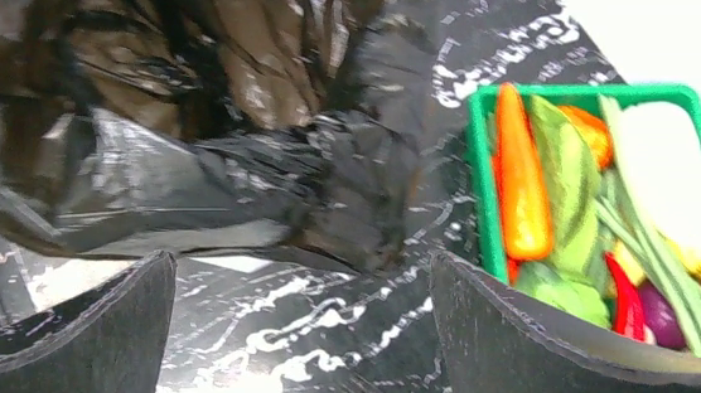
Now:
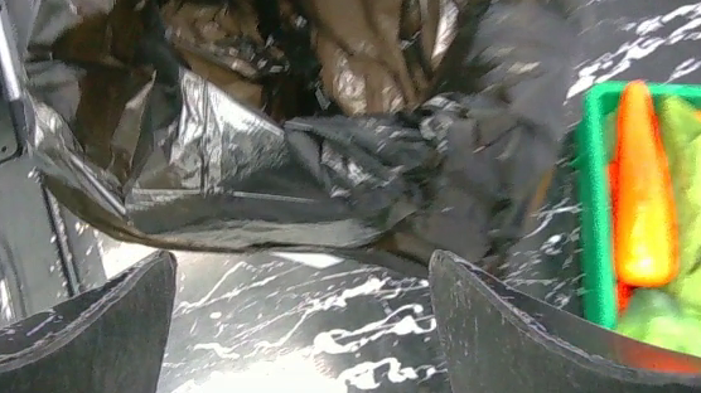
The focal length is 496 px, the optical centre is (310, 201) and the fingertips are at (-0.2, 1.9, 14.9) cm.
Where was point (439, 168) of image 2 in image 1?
[328, 173]
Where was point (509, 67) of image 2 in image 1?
[376, 85]
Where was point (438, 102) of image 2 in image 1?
[321, 119]
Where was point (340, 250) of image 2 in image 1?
[256, 250]
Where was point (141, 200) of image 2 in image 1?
[69, 224]
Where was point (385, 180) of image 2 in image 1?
[283, 187]
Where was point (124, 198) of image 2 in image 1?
[53, 222]
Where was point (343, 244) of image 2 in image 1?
[258, 244]
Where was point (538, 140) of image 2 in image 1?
[406, 147]
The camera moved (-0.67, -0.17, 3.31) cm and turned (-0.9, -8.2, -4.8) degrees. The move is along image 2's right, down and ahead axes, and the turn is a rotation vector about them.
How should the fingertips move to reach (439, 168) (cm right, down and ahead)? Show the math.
Same point in image 1: (328, 173)
Lens distortion: small
Without the rotation = (328, 173) rotated by (0.9, 8.2, 4.8) degrees = (403, 169)
Parallax in x = 403 - 439 = -36 px
Pixels from centre = 403 - 310 = 93 px
Depth = (focal length * move right - pixels from centre * move ahead) / parallax = (496 * (-0.67) - 93 * 3.31) / (-36) = (-332.32 - 307.83) / (-36) = -640.15 / (-36) = 17.8 cm
Right of the camera = (x - centre x) * depth / focal length = (439 - 310) * 17.8 / 496 = 4.6 cm
Down from the camera = (y - centre y) * depth / focal length = (168 - 201) * 17.8 / 496 = -1.2 cm
Offset = (right, down, depth) - fingertips = (4.6, -1.2, 17.8) - (-0.2, 1.9, 14.9) = (4.8, -3.1, 2.9) cm
Between the fingers? no
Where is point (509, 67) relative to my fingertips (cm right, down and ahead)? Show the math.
Same point in image 1: (376, 85)
Lens distortion: small
Without the rotation = (376, 85) rotated by (0.9, 8.2, 4.8) degrees = (461, 82)
Parallax in x = 461 - 509 = -48 px
Pixels from centre = 461 - 310 = 151 px
Depth = (focal length * move right - pixels from centre * move ahead) / parallax = (496 * (-0.67) - 151 * 3.31) / (-48) = (-332.32 - 499.81) / (-48) = -832.13 / (-48) = 17.3 cm
Right of the camera = (x - centre x) * depth / focal length = (509 - 310) * 17.3 / 496 = 6.9 cm
Down from the camera = (y - centre y) * depth / focal length = (67 - 201) * 17.3 / 496 = -4.7 cm
Offset = (right, down, depth) - fingertips = (6.9, -4.7, 17.3) - (-0.2, 1.9, 14.9) = (7.1, -6.6, 2.4) cm
Between the fingers? no
